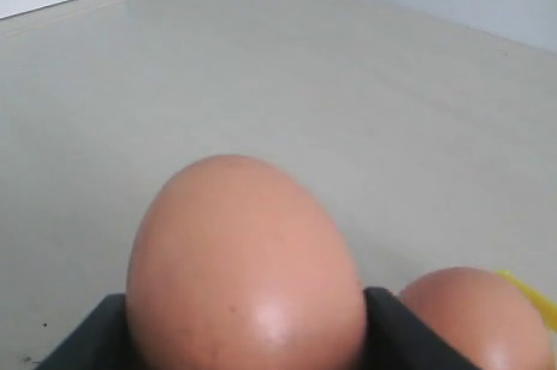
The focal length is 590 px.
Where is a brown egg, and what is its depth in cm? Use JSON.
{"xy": [248, 320], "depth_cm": 9.0}
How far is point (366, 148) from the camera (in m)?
0.32
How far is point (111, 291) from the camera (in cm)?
25.5
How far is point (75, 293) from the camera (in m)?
0.26
